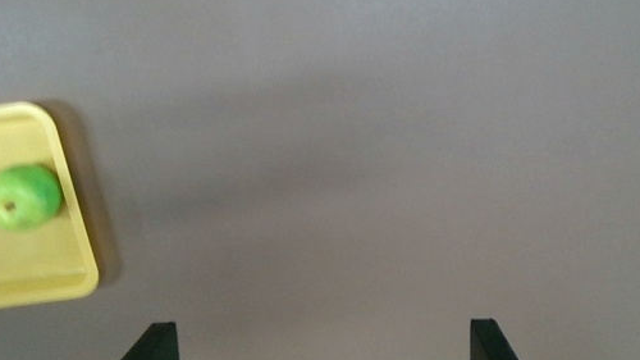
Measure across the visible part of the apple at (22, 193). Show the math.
Actual size ≈ 7.8 cm
Opposite edges: (22, 165), (22, 229)
Size in pixels = 229 − 165 = 64 px
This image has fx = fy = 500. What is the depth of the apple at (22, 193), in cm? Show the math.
Depth = focal length × actual size / size in pixels = 500 × 7.8 / 64 = 60.9 cm
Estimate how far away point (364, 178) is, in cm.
64.4
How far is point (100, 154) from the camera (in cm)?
63.7
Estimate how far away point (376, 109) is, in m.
0.620
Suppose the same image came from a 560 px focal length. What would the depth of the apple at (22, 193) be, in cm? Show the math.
Depth = focal length × actual size / size in pixels = 560 × 7.8 / 64 = 68.2 cm
